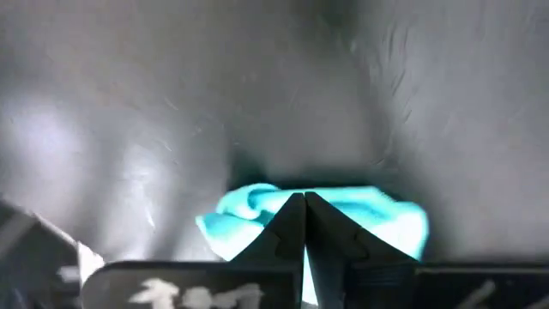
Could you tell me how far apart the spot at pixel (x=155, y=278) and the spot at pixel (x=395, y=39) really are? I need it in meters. 0.147
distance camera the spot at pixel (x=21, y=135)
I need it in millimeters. 214
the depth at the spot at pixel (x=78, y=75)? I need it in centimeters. 17.2
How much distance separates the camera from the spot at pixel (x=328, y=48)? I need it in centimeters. 14.4
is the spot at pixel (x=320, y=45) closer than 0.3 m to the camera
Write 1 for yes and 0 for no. 1
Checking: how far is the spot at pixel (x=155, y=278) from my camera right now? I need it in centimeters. 3.5
